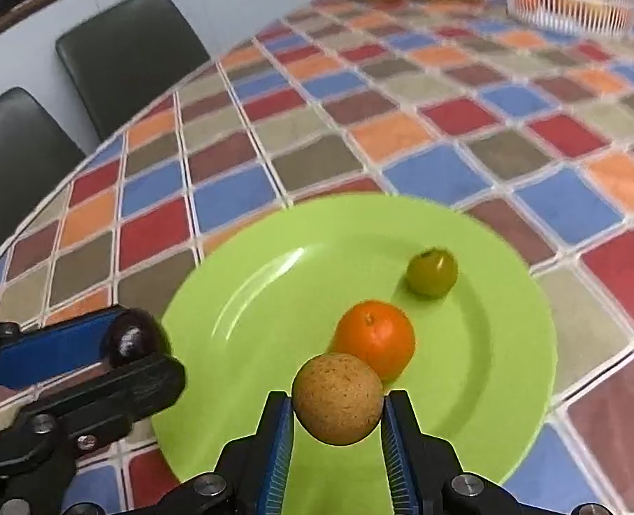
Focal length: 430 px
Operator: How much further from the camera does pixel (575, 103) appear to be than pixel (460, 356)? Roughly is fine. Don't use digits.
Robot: Seven inches
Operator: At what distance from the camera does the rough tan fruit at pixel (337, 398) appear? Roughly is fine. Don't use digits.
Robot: Four inches
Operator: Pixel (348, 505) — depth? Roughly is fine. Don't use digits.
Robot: Six inches
